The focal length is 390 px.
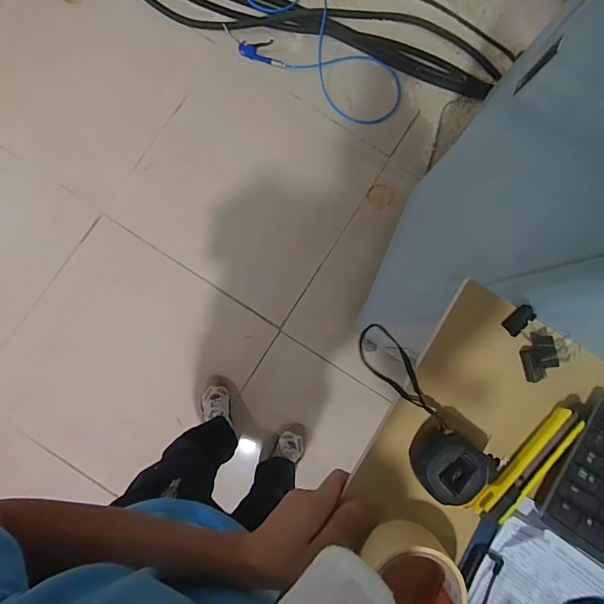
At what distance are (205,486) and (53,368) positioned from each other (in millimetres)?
894

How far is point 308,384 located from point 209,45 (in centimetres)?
137.8

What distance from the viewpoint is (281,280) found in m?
1.49

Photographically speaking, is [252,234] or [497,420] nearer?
[497,420]

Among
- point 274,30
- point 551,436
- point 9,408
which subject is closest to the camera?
point 551,436

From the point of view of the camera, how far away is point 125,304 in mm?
1463

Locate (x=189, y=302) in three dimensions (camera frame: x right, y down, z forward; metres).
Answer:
(-0.420, 0.003, 1.464)

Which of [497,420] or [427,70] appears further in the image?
[427,70]

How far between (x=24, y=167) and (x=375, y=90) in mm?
1331

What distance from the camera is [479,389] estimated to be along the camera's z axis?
411mm

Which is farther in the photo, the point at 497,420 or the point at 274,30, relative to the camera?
the point at 274,30

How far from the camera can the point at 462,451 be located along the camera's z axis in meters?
0.36

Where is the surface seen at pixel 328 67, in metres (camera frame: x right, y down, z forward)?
(0.105, -0.922, 1.537)

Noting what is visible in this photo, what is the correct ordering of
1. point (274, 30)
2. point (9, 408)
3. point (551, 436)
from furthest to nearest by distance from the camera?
point (274, 30), point (9, 408), point (551, 436)

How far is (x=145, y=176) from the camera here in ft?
4.91

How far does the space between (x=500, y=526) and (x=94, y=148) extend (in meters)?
1.67

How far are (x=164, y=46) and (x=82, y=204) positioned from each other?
713 mm

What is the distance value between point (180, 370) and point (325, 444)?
1.959 feet

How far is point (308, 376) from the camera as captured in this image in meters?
1.46

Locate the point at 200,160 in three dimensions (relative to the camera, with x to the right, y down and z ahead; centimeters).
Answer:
(-39.7, -55.0, 151.9)

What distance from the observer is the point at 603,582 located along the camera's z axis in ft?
1.29

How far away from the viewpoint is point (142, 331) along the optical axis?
146.3cm

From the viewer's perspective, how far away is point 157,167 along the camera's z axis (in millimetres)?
1512
